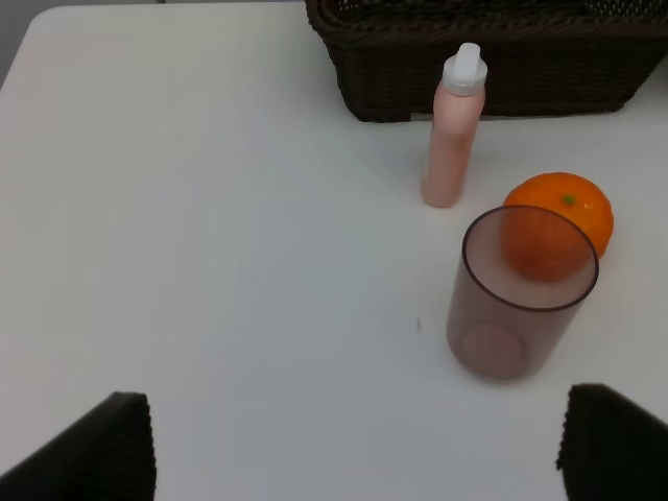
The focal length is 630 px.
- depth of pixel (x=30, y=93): 55.9 centimeters.
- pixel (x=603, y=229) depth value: 41.6 centimeters.
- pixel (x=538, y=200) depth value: 42.1 centimeters.
